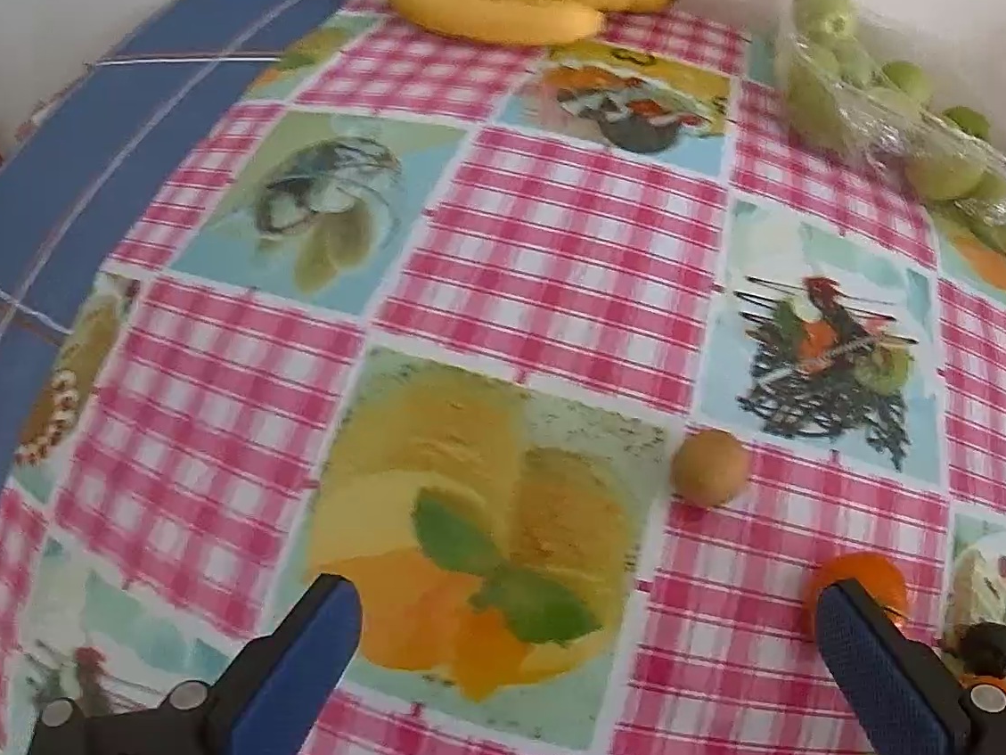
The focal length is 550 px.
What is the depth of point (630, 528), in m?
0.182
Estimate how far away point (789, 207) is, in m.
0.246
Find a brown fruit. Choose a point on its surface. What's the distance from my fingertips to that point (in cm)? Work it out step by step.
Where the fingertips would meet: at (582, 560), depth ≈ 13.1 cm
Brown fruit: at (709, 464), depth ≈ 17.2 cm
Forward = object depth − fingertip depth = 17.2 − 13.1 = 4.1 cm
Right of the fingertips ≈ 4.1 cm
Down from the fingertips ≈ -2.0 cm
Straight-line distance = √(forward² + right² + down²) = √(4.1² + 4.1² + (-2.0)²) = 6.1 cm
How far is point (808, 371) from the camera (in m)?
0.214
